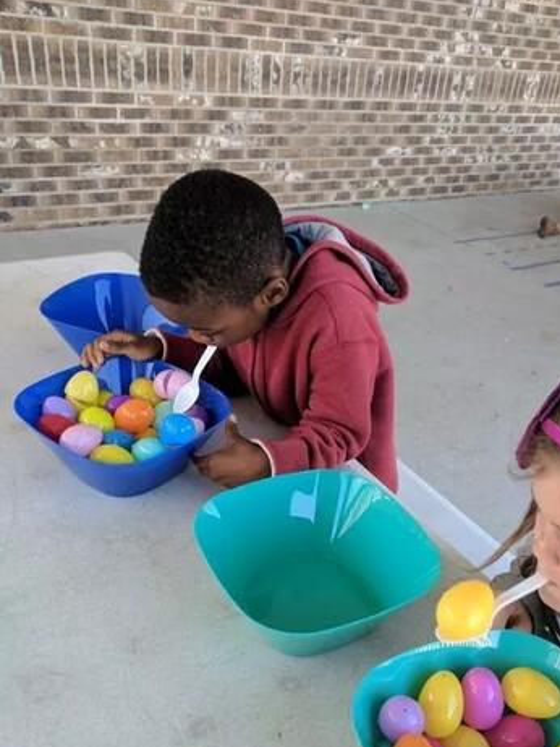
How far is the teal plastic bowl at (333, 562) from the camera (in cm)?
77.2
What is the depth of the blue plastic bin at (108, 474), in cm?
82.6
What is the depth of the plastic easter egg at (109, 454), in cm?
81.9
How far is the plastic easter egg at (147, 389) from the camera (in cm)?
92.7
